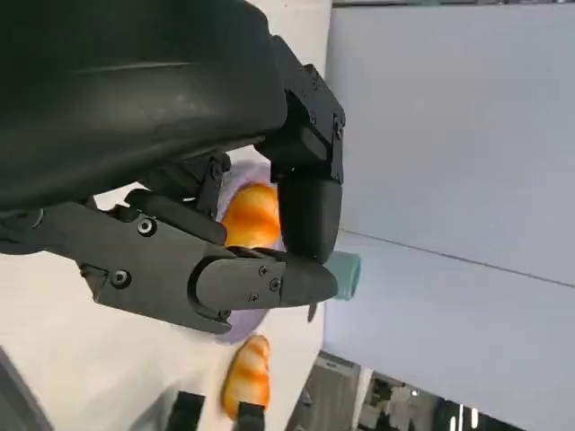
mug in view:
True.
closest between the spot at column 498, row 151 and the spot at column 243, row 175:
The spot at column 243, row 175.
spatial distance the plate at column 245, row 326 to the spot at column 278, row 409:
33.4cm.
